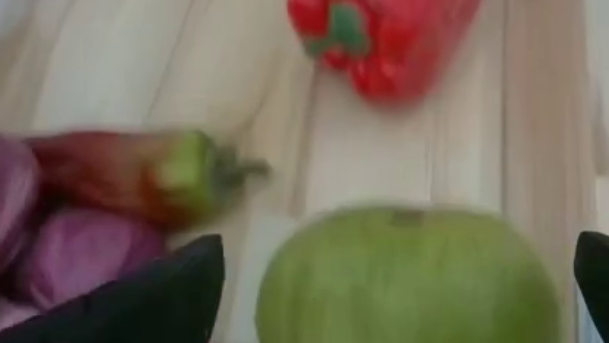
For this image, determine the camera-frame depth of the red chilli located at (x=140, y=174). 7.1 in
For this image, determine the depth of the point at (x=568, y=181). 6.8 in
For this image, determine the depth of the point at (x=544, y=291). 4.5 in
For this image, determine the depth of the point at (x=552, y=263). 6.4 in
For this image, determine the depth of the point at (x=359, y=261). 4.6 in
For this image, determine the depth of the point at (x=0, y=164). 6.0 in
